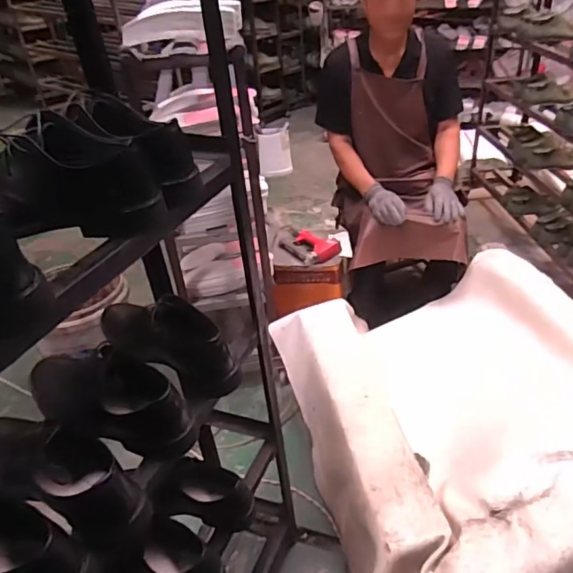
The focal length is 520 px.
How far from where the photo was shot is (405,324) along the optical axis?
1.46m

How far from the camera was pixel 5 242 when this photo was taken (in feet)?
1.43

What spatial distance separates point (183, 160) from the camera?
60.6 centimetres

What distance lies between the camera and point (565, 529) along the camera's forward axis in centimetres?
88.8

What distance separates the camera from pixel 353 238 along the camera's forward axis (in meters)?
1.80

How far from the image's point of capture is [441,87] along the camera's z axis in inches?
66.41

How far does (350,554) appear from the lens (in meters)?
1.13

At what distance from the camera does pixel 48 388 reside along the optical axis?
0.75 meters

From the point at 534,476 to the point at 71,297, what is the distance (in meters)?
0.93

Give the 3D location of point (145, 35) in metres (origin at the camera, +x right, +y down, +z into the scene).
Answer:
(-0.311, -0.563, 1.213)

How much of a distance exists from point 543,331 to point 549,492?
0.54 metres

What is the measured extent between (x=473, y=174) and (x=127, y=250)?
92.88 inches

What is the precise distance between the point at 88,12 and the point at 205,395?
1.773 ft

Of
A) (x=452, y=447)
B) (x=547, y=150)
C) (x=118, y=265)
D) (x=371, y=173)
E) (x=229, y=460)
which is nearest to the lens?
(x=118, y=265)

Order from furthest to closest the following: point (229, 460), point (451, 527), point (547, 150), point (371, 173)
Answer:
point (547, 150)
point (371, 173)
point (229, 460)
point (451, 527)

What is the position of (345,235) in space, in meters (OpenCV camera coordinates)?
(0.209, -0.174, 1.768)

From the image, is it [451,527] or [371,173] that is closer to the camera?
[451,527]

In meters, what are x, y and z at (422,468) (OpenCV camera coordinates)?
(0.279, 0.373, 1.027)

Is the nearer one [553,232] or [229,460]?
[229,460]

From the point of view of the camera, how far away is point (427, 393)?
118.1 centimetres

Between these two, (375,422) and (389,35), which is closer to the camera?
(375,422)

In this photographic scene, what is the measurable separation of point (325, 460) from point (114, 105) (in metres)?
0.96

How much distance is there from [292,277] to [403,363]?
56.5 cm
